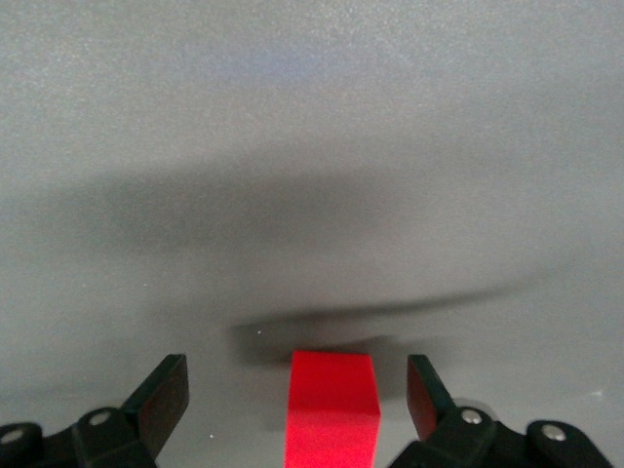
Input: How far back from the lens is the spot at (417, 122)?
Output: 13.7 centimeters.
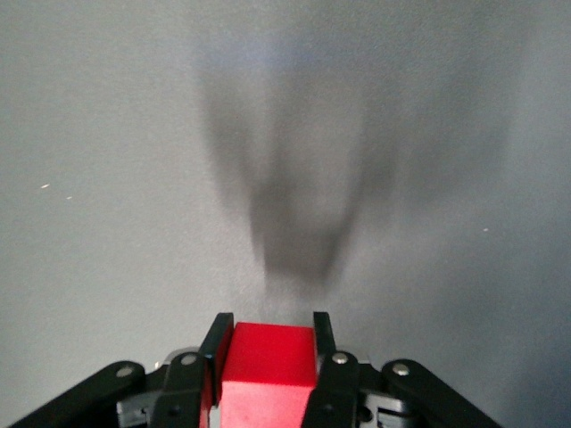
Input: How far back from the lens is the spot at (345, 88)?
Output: 15.4 centimeters.
